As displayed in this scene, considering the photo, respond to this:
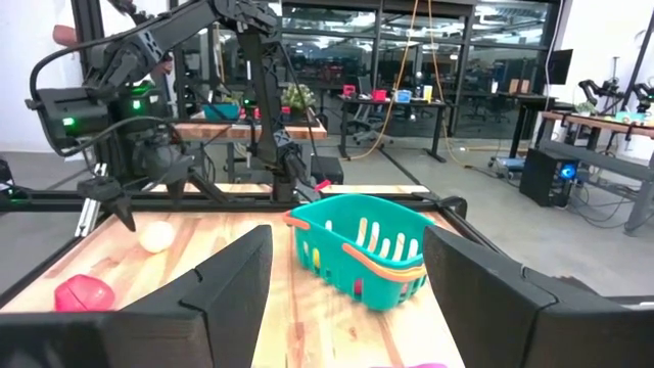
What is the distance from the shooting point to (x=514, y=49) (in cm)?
470.0

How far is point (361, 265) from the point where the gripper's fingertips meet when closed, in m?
0.352

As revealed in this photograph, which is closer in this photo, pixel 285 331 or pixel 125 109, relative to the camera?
pixel 285 331

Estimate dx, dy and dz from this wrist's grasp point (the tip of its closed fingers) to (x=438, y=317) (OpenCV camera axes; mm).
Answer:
(142, 166, 342)

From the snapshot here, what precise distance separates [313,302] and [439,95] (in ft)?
15.678

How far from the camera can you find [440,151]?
507.3 cm

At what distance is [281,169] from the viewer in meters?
0.714

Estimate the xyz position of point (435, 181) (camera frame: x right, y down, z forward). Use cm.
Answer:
(125.7, -1.5, 384.9)

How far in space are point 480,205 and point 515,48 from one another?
287.2cm

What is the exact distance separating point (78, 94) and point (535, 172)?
12.597ft

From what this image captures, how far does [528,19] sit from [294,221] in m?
5.525

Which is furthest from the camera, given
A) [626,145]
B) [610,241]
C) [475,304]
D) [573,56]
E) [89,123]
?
[573,56]

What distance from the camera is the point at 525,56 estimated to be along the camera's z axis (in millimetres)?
4726

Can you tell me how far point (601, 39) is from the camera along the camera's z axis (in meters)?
3.634

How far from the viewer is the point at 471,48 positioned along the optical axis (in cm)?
468.9

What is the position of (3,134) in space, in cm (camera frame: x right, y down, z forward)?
(-357.0, -53.1, 361.4)

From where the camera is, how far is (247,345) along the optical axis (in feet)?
0.261

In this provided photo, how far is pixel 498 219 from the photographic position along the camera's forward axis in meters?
2.923

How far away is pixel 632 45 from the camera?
3340 mm

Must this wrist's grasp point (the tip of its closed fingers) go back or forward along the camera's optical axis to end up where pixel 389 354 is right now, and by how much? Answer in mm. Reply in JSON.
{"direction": "forward", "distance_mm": 277}

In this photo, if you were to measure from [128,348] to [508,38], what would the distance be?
5693 mm

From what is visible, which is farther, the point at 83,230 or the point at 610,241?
the point at 610,241

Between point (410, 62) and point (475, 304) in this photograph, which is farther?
point (410, 62)

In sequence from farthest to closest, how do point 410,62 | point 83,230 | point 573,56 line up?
point 410,62 > point 573,56 > point 83,230

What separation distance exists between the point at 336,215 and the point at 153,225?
0.321m

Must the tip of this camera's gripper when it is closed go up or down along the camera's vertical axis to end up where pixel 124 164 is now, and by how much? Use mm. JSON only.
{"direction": "up", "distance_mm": 46}

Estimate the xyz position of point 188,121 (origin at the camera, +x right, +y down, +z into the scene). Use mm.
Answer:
(-772, -342, 1832)
